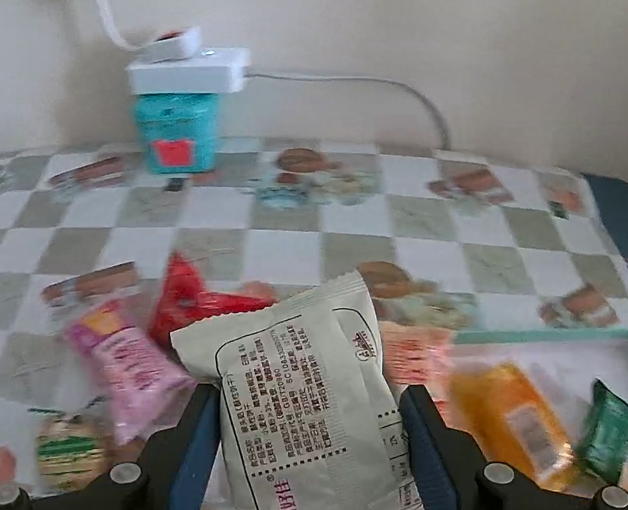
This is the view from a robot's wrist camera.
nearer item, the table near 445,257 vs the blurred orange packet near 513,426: blurred orange packet
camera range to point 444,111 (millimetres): 458
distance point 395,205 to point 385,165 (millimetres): 64
